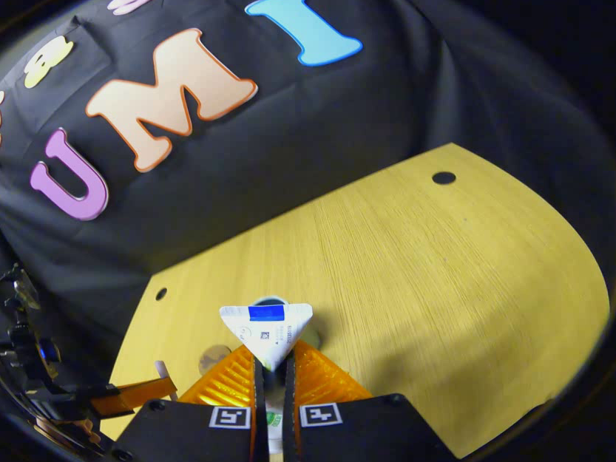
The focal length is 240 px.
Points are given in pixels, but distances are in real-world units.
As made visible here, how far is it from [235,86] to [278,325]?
0.508 metres

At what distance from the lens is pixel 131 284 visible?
0.666 metres

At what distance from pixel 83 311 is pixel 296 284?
2.784ft

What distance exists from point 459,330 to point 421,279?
0.110 m

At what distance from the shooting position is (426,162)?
55.3cm

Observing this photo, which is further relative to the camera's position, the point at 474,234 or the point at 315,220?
the point at 315,220

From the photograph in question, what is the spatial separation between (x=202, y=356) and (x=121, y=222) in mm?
485

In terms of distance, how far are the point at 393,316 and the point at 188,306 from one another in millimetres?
475

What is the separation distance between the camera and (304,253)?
490 millimetres

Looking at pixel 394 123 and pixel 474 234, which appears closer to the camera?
pixel 474 234

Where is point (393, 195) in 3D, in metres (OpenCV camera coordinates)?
(0.195, -0.091, 0.507)

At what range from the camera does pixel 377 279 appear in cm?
36.0

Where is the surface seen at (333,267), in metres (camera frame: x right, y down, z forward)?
(0.048, 0.073, 0.424)

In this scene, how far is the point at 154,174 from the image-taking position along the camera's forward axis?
0.474 metres

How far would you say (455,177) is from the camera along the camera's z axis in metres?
0.461

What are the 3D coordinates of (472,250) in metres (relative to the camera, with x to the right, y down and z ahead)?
(0.265, 0.031, 0.311)

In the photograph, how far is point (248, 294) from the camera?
460 mm

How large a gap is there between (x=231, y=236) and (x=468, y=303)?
2.000ft

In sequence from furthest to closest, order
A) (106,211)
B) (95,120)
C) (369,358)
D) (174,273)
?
(174,273)
(106,211)
(95,120)
(369,358)

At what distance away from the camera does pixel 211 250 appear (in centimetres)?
68.5

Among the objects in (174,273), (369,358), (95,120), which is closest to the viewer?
(369,358)

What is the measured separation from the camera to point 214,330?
0.412 m

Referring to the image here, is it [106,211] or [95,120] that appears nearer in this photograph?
[95,120]
